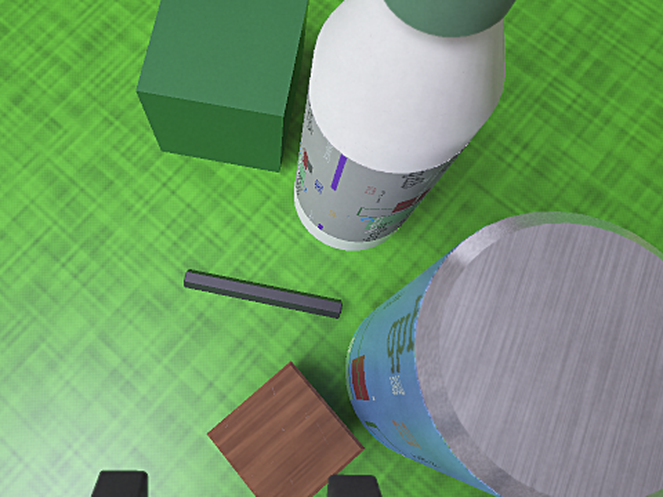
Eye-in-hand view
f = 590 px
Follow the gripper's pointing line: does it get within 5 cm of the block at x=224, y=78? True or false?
False
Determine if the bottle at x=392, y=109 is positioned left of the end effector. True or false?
False
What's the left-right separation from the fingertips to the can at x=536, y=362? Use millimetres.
62 right
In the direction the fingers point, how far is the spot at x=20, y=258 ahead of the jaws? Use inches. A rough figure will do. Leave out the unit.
6
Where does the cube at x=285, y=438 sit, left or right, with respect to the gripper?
right
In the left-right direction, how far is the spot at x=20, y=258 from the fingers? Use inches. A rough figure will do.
4 left
